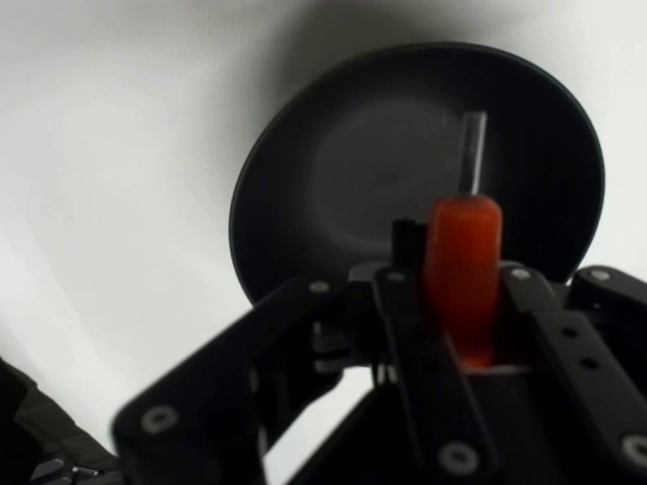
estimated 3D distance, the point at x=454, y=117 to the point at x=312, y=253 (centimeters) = 10.4
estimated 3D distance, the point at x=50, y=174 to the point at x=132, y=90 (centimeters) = 7.0
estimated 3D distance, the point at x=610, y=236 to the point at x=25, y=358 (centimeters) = 38.8
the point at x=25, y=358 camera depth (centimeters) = 35.0
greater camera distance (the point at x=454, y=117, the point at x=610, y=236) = point at x=610, y=236
